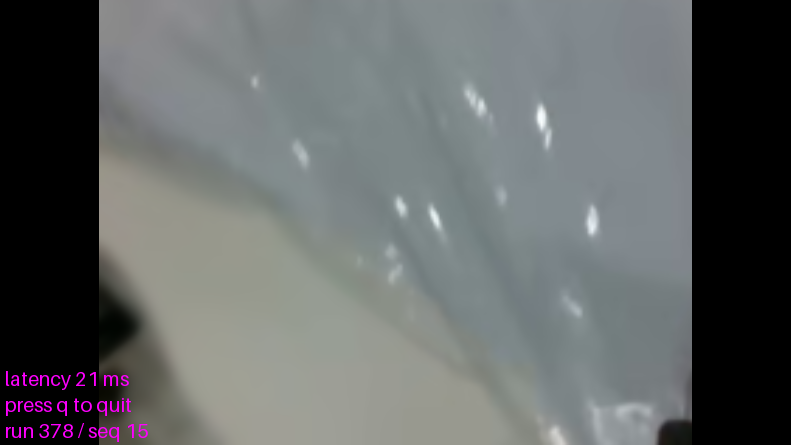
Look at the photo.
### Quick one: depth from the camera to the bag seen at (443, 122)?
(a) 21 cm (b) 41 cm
(a)

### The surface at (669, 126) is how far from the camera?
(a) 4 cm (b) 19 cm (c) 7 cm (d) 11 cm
(b)

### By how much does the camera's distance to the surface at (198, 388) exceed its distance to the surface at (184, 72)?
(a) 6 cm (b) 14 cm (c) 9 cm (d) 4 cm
(a)

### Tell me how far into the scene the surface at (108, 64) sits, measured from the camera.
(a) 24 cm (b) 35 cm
(a)

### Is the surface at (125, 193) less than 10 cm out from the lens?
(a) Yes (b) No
(b)

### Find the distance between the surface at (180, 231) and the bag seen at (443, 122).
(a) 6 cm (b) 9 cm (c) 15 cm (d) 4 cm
(b)

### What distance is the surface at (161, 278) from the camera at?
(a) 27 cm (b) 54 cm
(a)

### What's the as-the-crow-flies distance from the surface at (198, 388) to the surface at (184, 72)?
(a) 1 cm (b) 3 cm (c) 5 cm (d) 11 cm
(d)

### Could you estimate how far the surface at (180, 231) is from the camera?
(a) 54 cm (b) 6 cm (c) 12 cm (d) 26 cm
(d)

